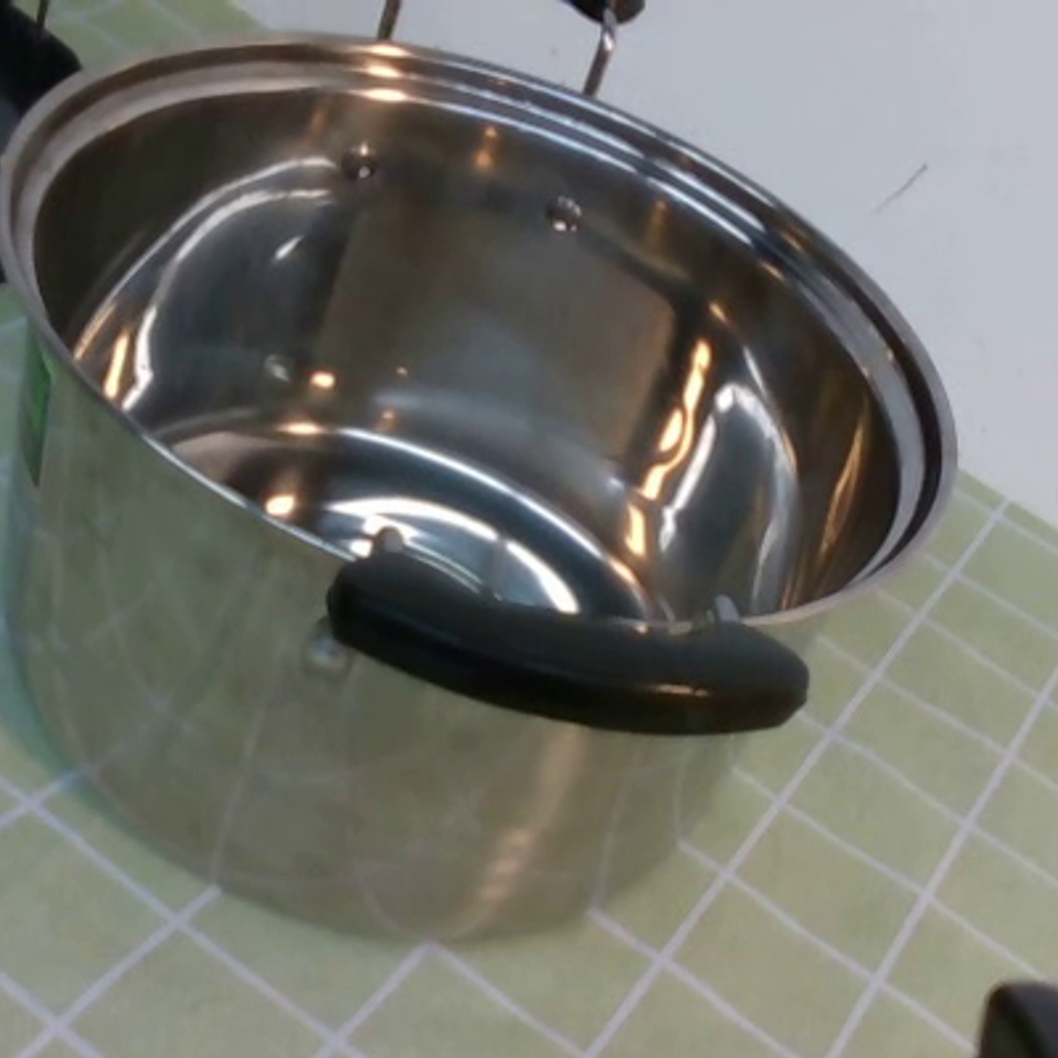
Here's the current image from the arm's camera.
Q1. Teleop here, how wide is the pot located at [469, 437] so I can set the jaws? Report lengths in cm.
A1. It's about 21.7 cm across.

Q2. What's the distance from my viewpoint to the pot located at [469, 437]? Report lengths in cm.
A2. About 52.7 cm.

